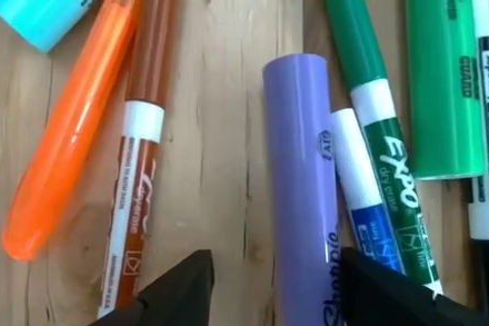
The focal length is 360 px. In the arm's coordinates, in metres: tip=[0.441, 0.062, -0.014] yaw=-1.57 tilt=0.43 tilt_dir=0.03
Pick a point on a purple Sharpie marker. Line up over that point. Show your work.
Purple Sharpie marker: pixel (303, 211)
Spot straight below the gripper: (277, 262)
Error right in the image: about 0.005 m
Error up in the image: about 0.014 m
Image right, in the arm's axes = (cos(yaw), sin(yaw)) = (cos(-1.57), sin(-1.57)) = (0.001, -1.000)
Image up, in the arm's axes = (-sin(yaw), cos(yaw)) = (1.000, 0.001)
Move = error right * image right + error up * image up = 0.005 * (0.001, -1.000) + 0.014 * (1.000, 0.001) = (0.014, -0.005) m
New position = tip + move = (0.441, 0.062) + (0.014, -0.005) = (0.455, 0.057) m
Distance to move = sqrt(0.014^2 + (-0.005)^2) = 0.015 m
Lined up to begin with (within 0.02 m)? 0.015 < 0.02, so yes
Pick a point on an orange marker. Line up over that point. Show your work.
Orange marker: pixel (65, 145)
Spot straight below the gripper: (277, 262)
Error right in the image: about -0.058 m
Error up in the image: about 0.032 m
Image right, in the arm's axes = (cos(yaw), sin(yaw)) = (cos(-1.57), sin(-1.57)) = (0.001, -1.000)
Image up, in the arm's axes = (-sin(yaw), cos(yaw)) = (1.000, 0.001)
Move = error right * image right + error up * image up = -0.058 * (0.001, -1.000) + 0.032 * (1.000, 0.001) = (0.032, 0.058) m
New position = tip + move = (0.441, 0.062) + (0.032, 0.058) = (0.473, 0.120) m
Distance to move = sqrt(0.032^2 + 0.058^2) = 0.066 m
Lined up to begin with (within 0.02 m)? 0.066 >= 0.02, so no
